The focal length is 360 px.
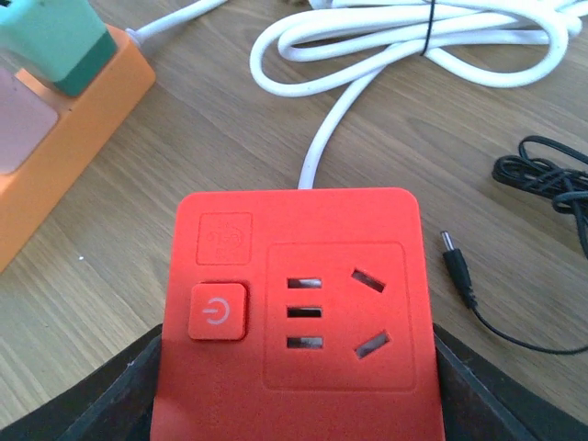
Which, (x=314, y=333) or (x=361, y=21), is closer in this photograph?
(x=314, y=333)

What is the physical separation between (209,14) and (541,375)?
0.275m

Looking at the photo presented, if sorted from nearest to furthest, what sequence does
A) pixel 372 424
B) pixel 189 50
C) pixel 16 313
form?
pixel 372 424 < pixel 16 313 < pixel 189 50

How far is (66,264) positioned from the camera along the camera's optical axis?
19.0 cm

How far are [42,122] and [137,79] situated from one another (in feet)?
0.196

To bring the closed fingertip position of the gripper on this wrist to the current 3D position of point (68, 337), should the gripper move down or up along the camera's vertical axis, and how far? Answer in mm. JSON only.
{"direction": "down", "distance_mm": 24}

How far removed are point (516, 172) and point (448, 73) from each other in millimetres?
71

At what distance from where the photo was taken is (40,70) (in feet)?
0.562

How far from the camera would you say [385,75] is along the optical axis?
0.676 feet

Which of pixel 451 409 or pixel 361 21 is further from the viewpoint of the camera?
pixel 361 21

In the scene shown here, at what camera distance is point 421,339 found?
0.245ft

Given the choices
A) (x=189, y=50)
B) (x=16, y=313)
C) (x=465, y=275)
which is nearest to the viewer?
(x=465, y=275)

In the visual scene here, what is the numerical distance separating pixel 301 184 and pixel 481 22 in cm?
11.5

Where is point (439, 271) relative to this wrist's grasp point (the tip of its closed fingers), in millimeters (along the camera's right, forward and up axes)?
(66, 70, 10)

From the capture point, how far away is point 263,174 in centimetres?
19.4

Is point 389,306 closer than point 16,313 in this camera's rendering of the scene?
Yes

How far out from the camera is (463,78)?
0.651 feet

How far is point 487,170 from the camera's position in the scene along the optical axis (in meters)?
0.179

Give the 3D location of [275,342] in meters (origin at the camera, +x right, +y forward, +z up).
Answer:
(-0.004, 0.076, -0.025)

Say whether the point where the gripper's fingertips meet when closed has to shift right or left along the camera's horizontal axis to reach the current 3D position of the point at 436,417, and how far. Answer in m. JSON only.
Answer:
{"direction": "right", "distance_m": 0.027}

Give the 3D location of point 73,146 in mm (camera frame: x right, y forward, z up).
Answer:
(-122, 196, 41)

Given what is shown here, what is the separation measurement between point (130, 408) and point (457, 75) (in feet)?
0.682

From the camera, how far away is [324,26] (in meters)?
0.180

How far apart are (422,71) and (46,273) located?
0.235 m

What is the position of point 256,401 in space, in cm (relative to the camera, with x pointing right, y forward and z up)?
(-0.8, 7.3, -3.7)

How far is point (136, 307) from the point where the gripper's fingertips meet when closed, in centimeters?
11.4

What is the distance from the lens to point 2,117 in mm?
161
